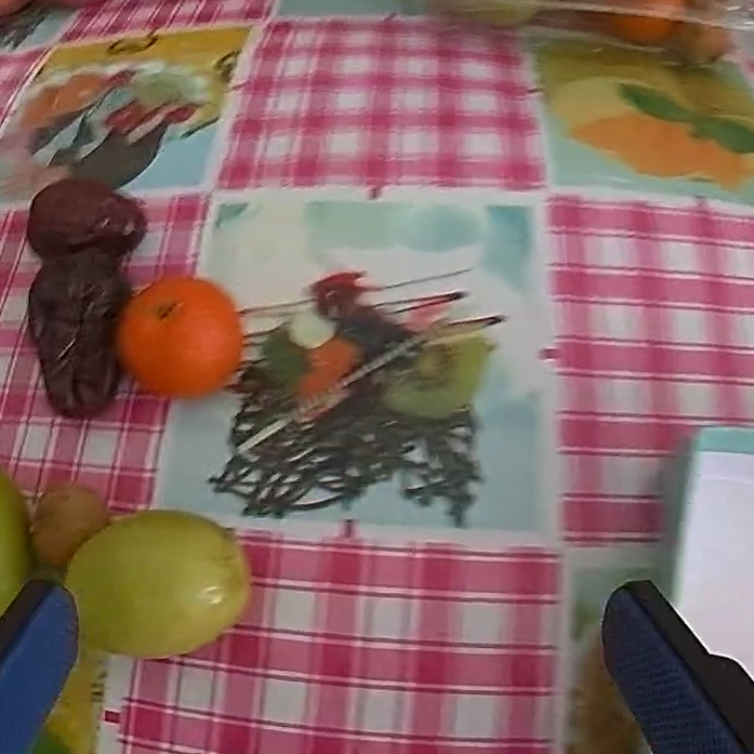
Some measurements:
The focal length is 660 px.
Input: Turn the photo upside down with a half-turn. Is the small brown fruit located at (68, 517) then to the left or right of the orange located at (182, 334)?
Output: right
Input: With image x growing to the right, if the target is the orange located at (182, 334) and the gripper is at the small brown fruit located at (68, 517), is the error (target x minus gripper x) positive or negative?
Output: positive
